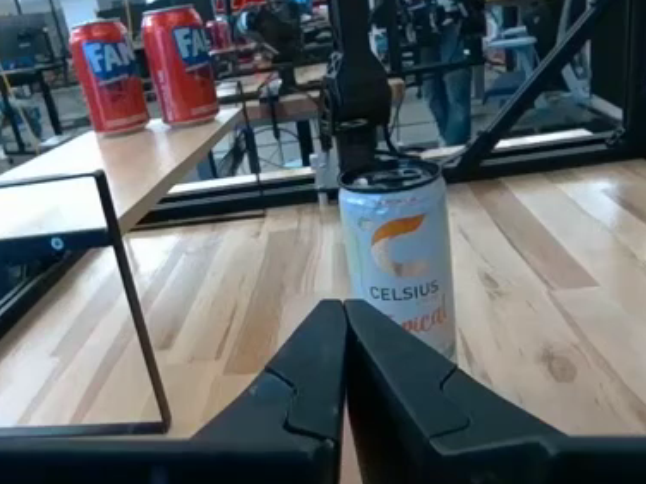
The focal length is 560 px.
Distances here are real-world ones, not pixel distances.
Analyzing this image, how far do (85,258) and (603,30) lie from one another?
2.597ft

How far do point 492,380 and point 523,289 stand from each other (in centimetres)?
12.8

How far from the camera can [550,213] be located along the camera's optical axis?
61.6 centimetres

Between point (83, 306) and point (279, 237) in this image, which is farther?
point (279, 237)

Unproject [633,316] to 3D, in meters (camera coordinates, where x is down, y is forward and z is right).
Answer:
(0.055, 0.420, 0.227)

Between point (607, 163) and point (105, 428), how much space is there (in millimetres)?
673

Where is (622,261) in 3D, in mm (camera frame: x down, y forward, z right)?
(17, 495, 260)

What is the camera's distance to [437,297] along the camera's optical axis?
0.311m

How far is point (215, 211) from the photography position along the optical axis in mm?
773

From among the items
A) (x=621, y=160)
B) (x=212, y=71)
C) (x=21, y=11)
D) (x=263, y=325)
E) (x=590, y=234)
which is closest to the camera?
(x=263, y=325)

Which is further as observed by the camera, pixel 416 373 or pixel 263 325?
pixel 263 325

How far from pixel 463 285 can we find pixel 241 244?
27.7 cm

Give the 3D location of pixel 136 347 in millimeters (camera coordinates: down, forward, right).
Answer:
(91, 472, -161)

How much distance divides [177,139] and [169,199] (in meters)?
0.270

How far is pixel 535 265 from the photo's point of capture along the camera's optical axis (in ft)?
1.684

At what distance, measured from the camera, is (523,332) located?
1.378 ft

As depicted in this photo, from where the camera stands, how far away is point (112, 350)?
1.556 feet

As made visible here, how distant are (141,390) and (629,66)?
67.3 cm

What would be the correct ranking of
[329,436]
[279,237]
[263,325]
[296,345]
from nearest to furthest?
[329,436]
[296,345]
[263,325]
[279,237]

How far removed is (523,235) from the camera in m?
0.571

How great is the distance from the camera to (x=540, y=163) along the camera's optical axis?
74.4cm

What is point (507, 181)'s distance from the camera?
0.731 m

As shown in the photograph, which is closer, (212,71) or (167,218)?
(212,71)
